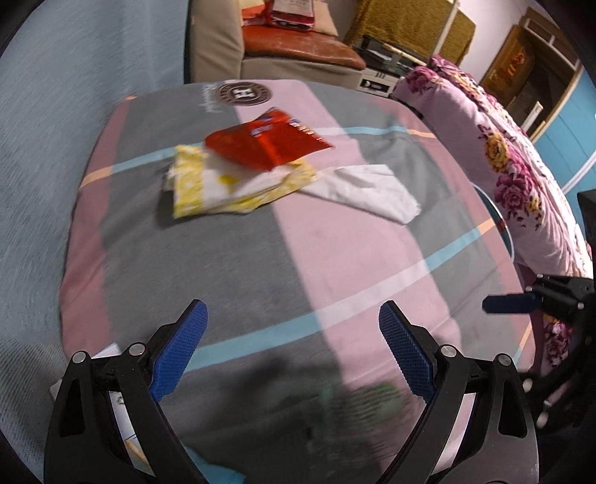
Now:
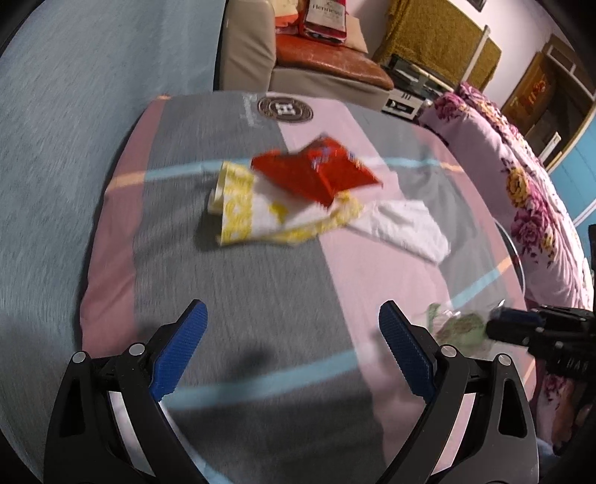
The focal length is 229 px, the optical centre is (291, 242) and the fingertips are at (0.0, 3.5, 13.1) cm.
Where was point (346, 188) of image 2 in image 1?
[294, 154]
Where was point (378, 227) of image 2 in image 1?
[335, 190]
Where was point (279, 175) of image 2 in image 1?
[227, 149]
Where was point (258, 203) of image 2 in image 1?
[208, 177]
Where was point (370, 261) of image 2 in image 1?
[328, 223]
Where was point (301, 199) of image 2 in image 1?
[251, 169]
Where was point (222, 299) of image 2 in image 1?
[180, 269]
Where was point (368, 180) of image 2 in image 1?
[317, 144]
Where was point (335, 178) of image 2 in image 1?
[281, 145]
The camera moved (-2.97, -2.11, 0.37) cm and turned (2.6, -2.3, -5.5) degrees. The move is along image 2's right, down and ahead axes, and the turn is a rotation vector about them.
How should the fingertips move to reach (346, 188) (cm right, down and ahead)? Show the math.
Match in image 1: (294, 154)
Lens distortion: small
Without the rotation = (294, 154) rotated by (-2.6, 2.3, 5.5) degrees = (311, 167)
Parallax in x = 311 - 346 = -35 px
Pixels from centre = 311 - 291 = 20 px
Depth = (focal length * move right - pixels from centre * move ahead) / parallax = (229 * (-2.97) - 20 * 0.37) / (-35) = (-680.13 - 7.4) / (-35) = -687.53 / (-35) = 19.6 cm
Right of the camera ~ 4.9 cm
Down from the camera ~ -4.8 cm
From the fingertips = (right, down, depth) - fingertips = (4.9, -4.8, 19.6) - (0.0, 3.5, 13.1) = (4.9, -8.3, 6.5) cm
If I closed now, would that point be between the fingertips? no
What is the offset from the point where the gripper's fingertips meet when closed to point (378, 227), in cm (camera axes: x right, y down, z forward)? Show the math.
Match in image 1: (335, 190)
Lens distortion: too large to triangulate
Estimated depth ~ 21.4 cm
Right of the camera ~ 8.6 cm
Down from the camera ~ -1.5 cm
From the fingertips = (right, down, depth) - fingertips = (8.6, -1.5, 21.4) - (0.0, 3.5, 13.1) = (8.6, -5.0, 8.3) cm
If I closed now, would that point be between the fingertips? no
